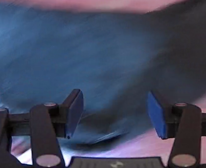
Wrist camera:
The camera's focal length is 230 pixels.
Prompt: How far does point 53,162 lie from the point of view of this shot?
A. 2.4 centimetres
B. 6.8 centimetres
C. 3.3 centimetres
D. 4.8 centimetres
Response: B. 6.8 centimetres

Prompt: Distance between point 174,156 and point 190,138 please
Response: 1.3 centimetres

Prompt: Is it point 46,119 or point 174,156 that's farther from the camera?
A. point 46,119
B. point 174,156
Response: A. point 46,119

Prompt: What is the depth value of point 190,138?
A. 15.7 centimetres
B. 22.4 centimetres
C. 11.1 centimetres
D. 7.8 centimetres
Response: D. 7.8 centimetres

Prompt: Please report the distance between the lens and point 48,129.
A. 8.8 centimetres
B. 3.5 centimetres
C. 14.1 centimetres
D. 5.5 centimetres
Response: A. 8.8 centimetres

